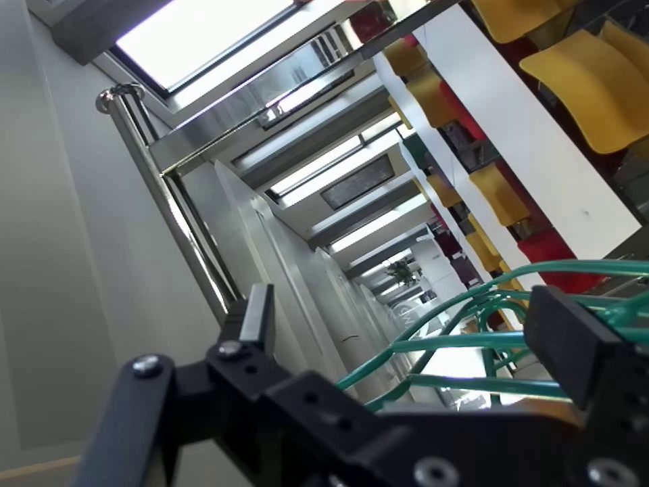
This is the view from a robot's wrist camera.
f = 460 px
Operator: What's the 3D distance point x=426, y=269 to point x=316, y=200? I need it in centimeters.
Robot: It's about 234.0cm.
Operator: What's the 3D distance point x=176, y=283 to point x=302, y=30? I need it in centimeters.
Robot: It's about 285.1cm.
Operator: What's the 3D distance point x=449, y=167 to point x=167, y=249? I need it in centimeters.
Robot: It's about 241.3cm.
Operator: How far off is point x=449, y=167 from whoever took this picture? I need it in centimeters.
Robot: Estimated at 399.8cm.
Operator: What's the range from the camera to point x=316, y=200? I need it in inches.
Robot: 290.6in or so.
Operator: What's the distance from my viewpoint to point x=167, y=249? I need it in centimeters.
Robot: Estimated at 325.7cm.
